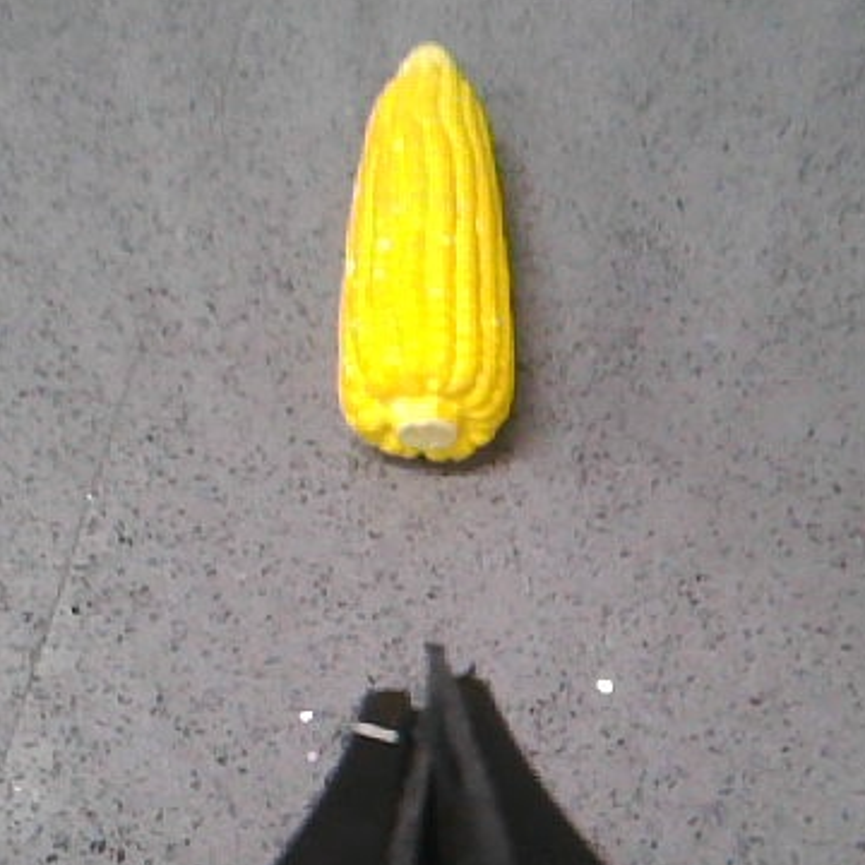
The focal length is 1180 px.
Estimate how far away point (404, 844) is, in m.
0.084
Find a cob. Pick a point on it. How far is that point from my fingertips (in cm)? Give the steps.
Where the fingertips would meet: pixel (440, 777), depth ~ 11.7 cm
Cob: pixel (426, 325), depth ~ 32.8 cm
Ahead = object depth - fingertip depth = 32.8 - 11.7 = 21.1 cm
Right of the fingertips ~ 0.1 cm
Down from the fingertips ~ -6.7 cm
Distance = sqrt(ahead**2 + right**2 + down**2) = sqrt(21.1**2 + 0.1**2 + (-6.7)**2) = 22.1 cm
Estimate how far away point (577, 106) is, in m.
0.459
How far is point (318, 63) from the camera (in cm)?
47.9
